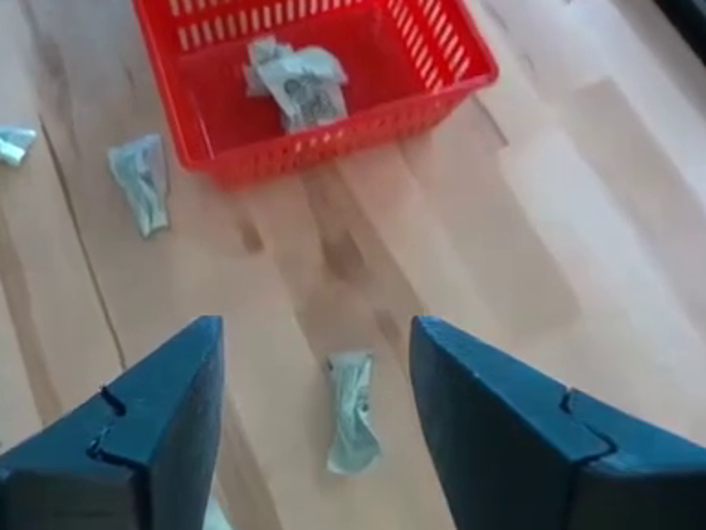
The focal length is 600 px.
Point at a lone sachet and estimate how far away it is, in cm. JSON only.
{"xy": [353, 413], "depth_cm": 27.4}
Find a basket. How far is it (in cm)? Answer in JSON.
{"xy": [314, 30], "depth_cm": 34.6}
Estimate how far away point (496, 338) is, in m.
0.289
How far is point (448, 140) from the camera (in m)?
0.325
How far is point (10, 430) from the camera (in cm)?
28.0
